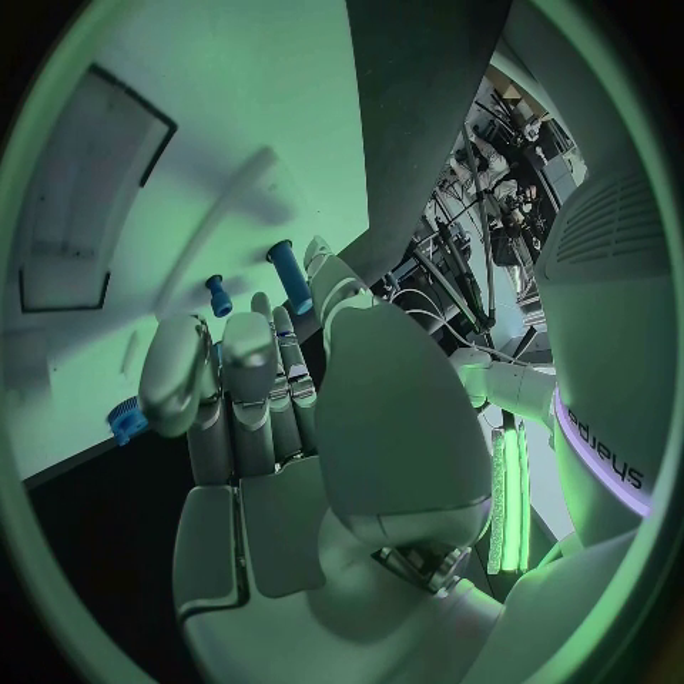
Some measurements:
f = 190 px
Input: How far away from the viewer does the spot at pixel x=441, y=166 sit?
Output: About 7.2 inches
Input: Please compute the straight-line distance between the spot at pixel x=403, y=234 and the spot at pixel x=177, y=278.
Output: About 14.8 inches
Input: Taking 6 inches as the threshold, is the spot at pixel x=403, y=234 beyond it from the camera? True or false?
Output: True
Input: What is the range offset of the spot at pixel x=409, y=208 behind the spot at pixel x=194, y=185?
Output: About 7.6 inches
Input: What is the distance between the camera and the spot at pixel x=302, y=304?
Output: About 5.0 inches
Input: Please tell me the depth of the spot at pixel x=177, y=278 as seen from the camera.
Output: About 3.4 inches
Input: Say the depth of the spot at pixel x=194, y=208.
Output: About 2.6 inches
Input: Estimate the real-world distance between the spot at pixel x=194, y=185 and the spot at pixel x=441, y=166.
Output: About 10.3 inches
